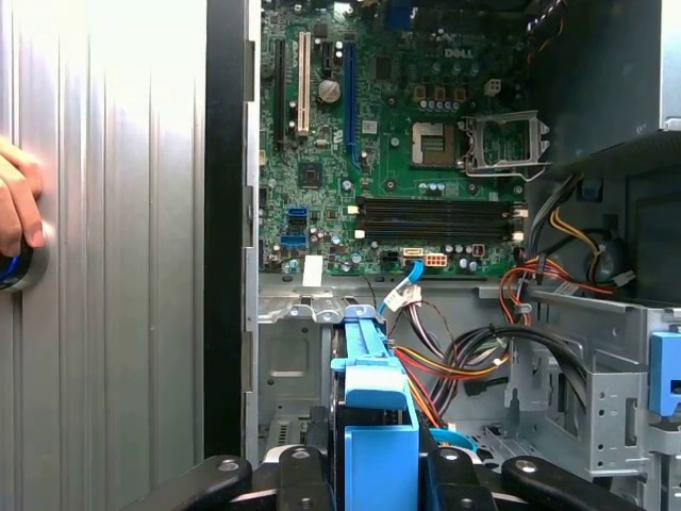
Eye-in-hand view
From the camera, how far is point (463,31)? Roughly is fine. 379 millimeters
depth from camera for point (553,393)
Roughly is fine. 395 millimeters
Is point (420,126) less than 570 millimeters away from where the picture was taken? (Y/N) Y
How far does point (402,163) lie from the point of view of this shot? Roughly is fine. 378 millimeters
